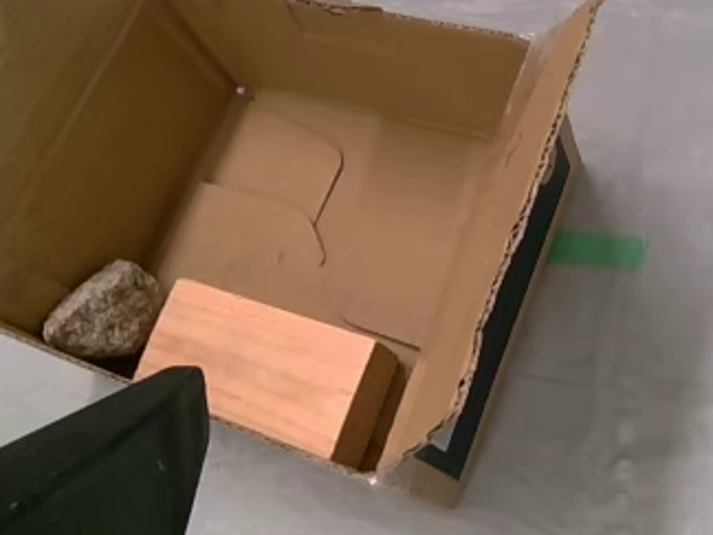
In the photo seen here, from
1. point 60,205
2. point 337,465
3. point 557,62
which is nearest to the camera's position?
point 557,62

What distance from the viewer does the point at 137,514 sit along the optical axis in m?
0.09

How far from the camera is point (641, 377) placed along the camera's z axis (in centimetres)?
40.6

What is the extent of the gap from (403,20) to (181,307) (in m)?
0.19

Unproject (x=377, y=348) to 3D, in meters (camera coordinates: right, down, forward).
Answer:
(0.011, 0.039, 0.418)

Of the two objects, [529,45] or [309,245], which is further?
[309,245]

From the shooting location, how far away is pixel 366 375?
1.364 ft

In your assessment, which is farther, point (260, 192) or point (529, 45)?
point (260, 192)

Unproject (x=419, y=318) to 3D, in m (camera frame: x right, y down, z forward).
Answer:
(0.034, 0.027, 0.453)

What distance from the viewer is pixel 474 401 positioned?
41.0 centimetres

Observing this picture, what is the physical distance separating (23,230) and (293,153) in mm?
158

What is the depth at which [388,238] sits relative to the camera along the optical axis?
479 mm

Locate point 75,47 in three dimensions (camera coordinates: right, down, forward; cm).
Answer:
(-14.2, -11.2, 44.8)

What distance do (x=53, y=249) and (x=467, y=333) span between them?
10.98 inches

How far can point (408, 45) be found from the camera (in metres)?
0.42

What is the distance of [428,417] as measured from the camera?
10.82 inches

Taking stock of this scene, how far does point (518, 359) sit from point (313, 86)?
20.6 cm

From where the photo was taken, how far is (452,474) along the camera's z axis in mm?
409

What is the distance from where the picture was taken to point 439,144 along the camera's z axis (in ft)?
1.60

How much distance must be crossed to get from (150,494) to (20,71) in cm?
38.6

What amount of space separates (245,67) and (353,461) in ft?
0.82

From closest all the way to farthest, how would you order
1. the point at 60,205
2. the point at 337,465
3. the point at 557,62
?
the point at 557,62
the point at 337,465
the point at 60,205

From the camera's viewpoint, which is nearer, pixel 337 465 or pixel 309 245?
pixel 337 465
